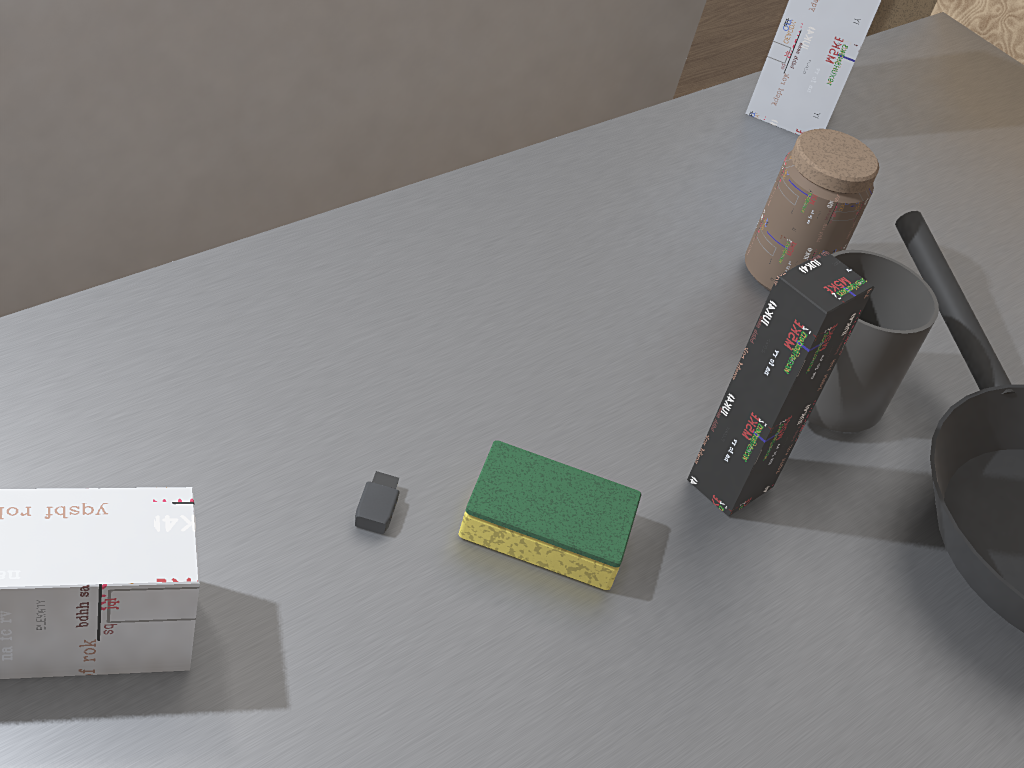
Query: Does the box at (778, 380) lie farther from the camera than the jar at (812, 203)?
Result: No.
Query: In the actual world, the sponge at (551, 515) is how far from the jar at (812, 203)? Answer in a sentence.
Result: They're about 35.3 centimeters apart.
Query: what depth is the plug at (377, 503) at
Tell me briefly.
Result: Estimated at 89.9 centimeters.
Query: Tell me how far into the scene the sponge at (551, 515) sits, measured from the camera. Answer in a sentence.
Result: The camera is 89.9 centimeters from the sponge at (551, 515).
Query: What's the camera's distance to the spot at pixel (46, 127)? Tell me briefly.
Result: 129.3 centimeters from the camera.
